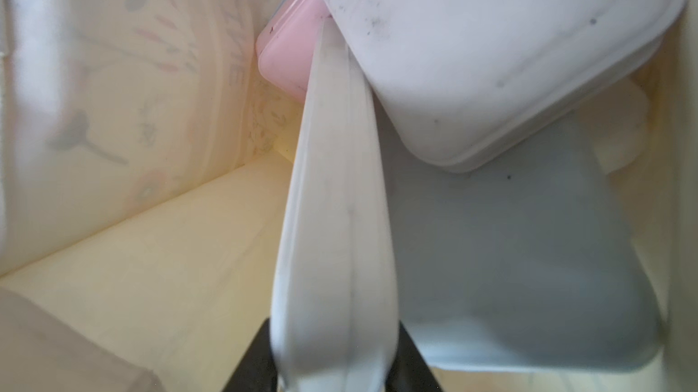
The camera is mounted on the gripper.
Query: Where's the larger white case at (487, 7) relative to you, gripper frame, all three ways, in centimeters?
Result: 4.8 cm right, 8.5 cm up, 4.2 cm forward
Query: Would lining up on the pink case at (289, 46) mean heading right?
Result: No
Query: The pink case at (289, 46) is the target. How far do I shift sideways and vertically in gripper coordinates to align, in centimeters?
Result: 2.6 cm left, 6.3 cm up
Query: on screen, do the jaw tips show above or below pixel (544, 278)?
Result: Below
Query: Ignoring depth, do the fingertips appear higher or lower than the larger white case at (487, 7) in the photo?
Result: Lower
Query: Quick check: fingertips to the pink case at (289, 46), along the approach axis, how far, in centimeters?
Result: Roughly 13.0 cm
